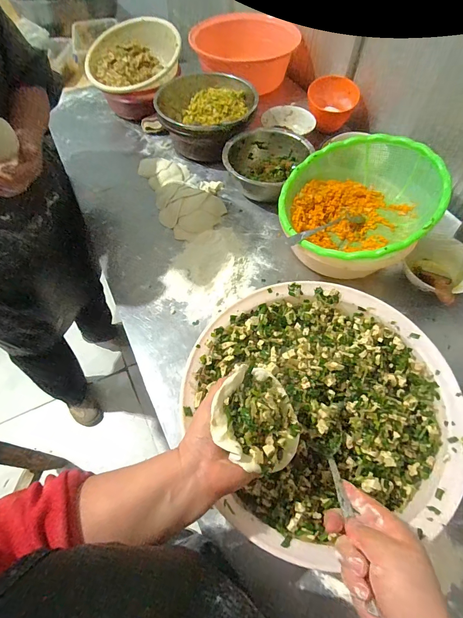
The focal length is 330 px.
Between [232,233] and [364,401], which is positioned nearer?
[364,401]

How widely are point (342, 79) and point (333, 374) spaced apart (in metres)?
0.884

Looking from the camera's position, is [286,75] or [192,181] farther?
[286,75]

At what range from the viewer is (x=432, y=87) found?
0.775 metres

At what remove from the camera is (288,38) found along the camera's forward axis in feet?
3.298

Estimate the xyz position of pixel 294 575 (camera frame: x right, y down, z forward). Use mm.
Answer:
(84, 359, 443)

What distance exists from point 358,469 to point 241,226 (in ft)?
1.811

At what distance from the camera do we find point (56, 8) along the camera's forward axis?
4.384 feet

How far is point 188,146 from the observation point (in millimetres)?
876

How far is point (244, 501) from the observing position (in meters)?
0.398

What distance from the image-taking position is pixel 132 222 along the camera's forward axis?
2.546ft

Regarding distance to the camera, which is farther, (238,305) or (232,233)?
(232,233)

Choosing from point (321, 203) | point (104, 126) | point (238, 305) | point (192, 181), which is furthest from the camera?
point (104, 126)

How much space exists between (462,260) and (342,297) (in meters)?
0.343

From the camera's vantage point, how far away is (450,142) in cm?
77.2

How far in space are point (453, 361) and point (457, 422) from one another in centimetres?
19.7

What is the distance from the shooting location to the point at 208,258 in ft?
2.334

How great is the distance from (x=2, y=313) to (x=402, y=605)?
0.953m

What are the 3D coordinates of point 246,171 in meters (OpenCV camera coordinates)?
(0.038, -0.358, 0.858)

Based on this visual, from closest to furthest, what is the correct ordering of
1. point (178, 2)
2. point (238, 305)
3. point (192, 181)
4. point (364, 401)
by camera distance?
point (364, 401) < point (238, 305) < point (192, 181) < point (178, 2)

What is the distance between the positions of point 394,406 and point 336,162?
0.571 m

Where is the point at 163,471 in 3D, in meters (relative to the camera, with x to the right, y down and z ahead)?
(-0.064, 0.152, 0.307)

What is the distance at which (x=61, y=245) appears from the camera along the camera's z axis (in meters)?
0.852
